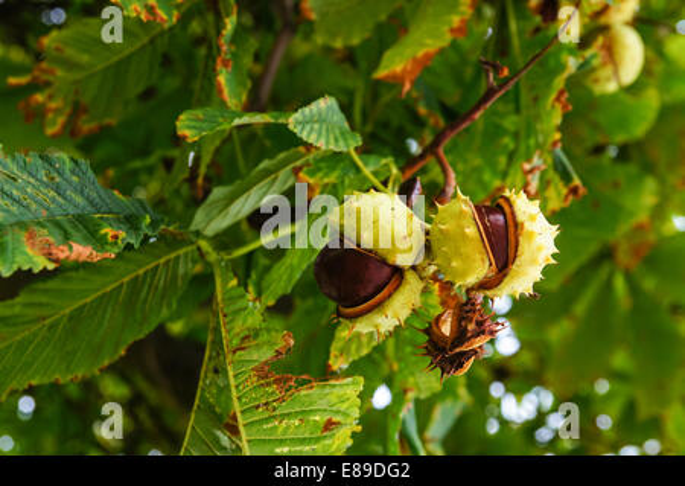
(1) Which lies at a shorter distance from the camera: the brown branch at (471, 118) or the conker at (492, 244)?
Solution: The conker
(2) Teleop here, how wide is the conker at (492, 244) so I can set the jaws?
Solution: 2.1 inches
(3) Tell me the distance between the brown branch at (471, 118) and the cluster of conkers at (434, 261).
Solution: 3.7 inches
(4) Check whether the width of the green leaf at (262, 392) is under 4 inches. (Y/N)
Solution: Y
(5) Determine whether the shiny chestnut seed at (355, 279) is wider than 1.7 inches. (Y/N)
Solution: N
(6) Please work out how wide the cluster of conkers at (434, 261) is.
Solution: 4.0 inches
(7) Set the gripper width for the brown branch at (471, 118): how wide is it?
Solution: 0.2 inches
